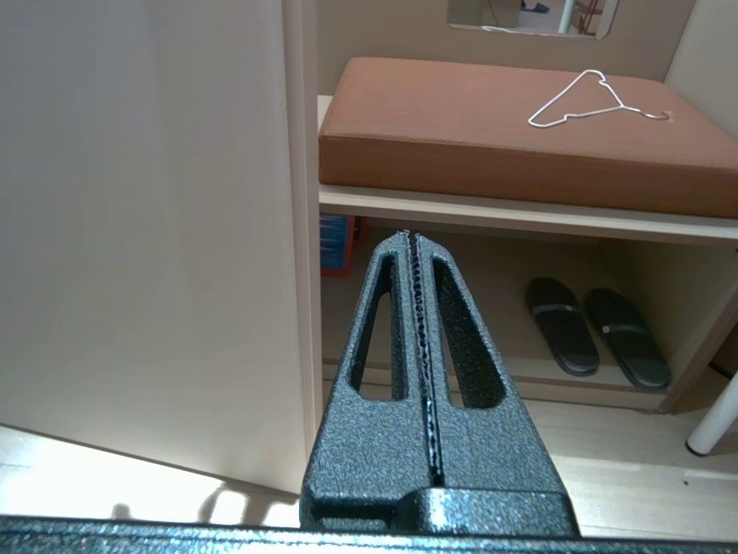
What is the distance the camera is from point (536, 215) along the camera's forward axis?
2.574ft

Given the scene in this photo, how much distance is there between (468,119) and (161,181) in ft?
1.720

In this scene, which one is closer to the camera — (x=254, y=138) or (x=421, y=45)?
(x=254, y=138)

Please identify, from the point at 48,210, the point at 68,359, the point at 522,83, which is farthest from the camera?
the point at 522,83

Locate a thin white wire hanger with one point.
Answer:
[587,98]

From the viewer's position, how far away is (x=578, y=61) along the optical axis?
1.116 meters

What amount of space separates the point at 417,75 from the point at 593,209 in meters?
0.442

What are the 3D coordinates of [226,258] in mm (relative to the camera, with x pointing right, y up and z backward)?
(-159, 21, -548)

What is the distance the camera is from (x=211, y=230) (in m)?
0.529

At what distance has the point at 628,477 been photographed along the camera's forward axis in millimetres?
909

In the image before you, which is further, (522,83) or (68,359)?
(522,83)

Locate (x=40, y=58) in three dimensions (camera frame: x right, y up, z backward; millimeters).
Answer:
(-301, 200, -446)

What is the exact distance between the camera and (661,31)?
105.6 cm

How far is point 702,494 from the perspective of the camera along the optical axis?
88.4 centimetres

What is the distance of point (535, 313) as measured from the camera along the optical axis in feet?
3.659

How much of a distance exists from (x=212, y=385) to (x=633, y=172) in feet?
2.316

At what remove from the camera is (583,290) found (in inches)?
46.82

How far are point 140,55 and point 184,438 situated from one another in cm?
60.9
